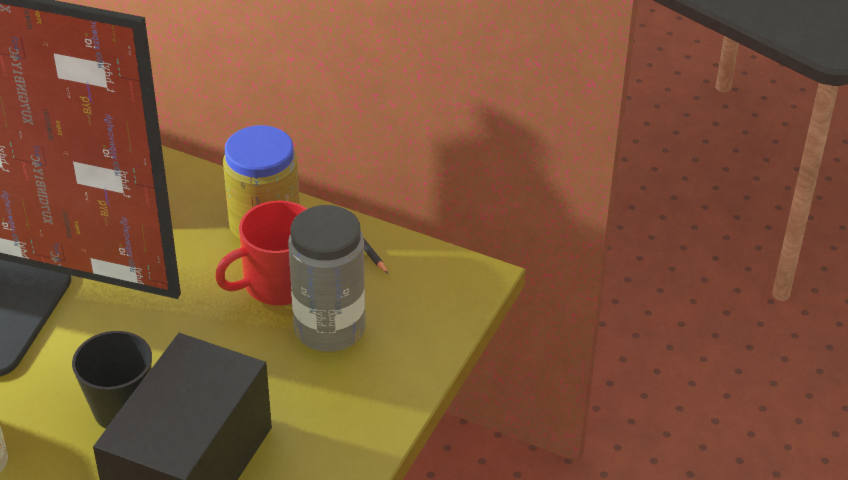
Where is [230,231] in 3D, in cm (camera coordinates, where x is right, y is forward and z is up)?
(-21.6, 181.4, 0.9)

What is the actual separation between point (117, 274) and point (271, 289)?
179 millimetres

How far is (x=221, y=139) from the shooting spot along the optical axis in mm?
2259

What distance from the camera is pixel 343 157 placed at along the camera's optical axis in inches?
85.45

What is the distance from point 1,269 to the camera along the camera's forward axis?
1.75m

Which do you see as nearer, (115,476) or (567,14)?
(115,476)

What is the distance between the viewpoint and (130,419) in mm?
1486

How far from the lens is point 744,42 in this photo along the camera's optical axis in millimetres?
2359

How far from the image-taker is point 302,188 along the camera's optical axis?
224.7cm

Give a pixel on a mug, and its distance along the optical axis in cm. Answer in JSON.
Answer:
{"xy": [262, 264], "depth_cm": 169.3}

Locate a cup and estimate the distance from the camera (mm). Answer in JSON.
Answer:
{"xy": [111, 369], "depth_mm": 1620}

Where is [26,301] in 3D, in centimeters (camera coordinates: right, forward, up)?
(-42.0, 171.7, -6.5)

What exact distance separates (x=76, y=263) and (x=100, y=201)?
0.330 feet

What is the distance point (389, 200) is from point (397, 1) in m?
0.33

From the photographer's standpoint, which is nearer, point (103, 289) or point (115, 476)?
point (115, 476)

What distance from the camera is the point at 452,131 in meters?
2.05

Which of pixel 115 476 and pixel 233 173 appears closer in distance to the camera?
pixel 115 476

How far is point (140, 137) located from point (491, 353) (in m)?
0.92

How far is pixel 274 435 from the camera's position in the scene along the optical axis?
1600mm
